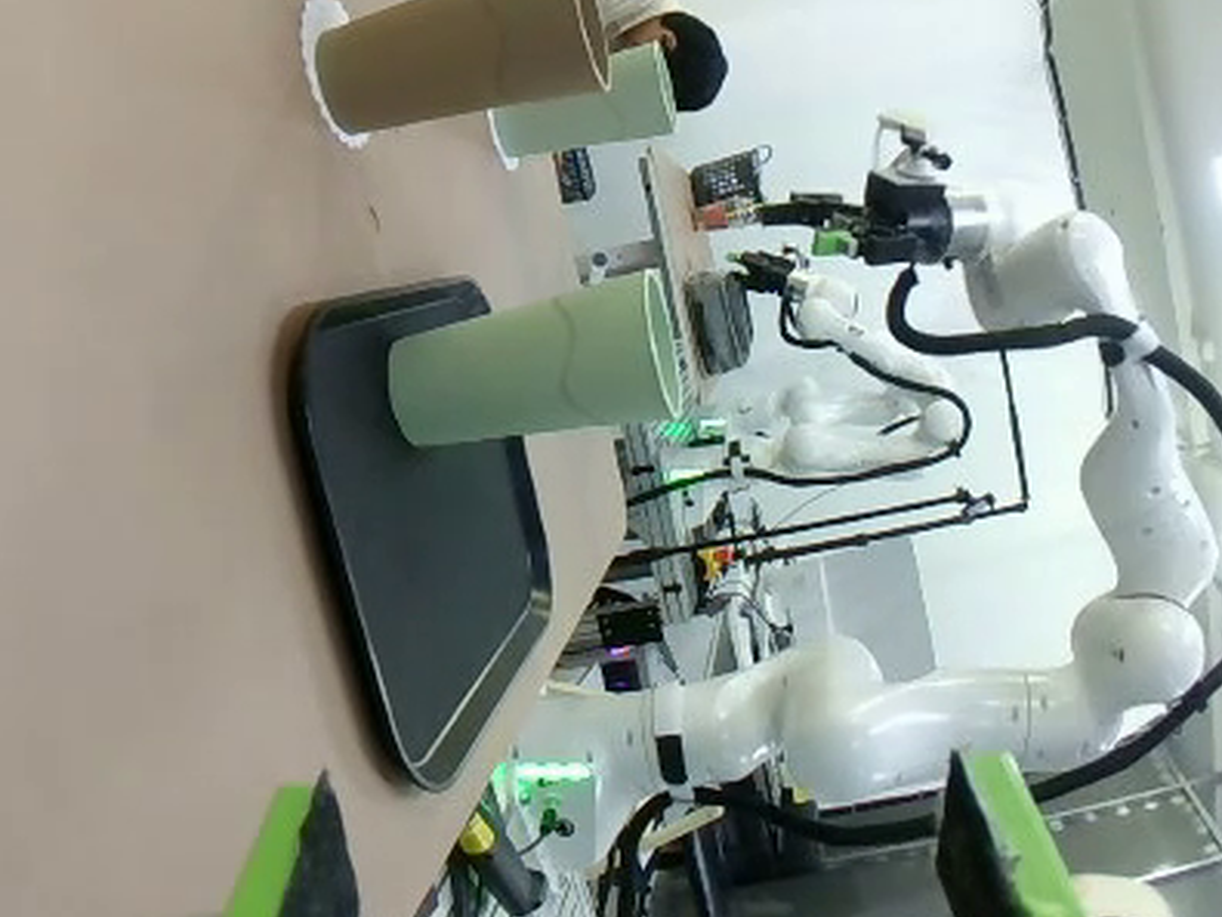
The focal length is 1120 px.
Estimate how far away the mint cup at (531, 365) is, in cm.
61.7
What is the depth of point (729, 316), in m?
2.79
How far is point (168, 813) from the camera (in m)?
0.35
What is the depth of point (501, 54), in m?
0.58
